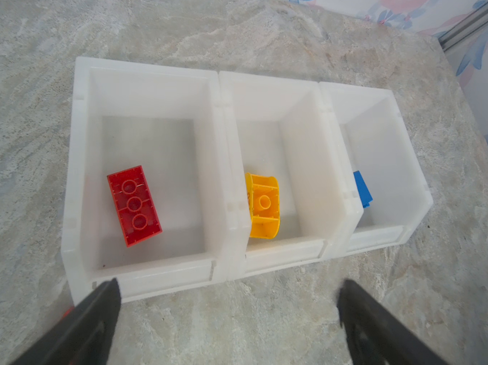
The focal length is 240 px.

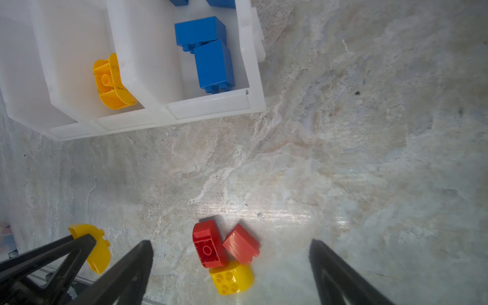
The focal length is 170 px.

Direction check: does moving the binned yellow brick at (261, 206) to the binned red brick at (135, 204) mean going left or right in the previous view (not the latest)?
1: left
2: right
1
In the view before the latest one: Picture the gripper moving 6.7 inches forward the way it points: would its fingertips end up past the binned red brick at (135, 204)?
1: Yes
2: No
1
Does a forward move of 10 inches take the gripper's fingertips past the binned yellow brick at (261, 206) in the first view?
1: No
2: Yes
2
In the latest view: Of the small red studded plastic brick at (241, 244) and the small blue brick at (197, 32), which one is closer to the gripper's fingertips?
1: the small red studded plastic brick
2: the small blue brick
1
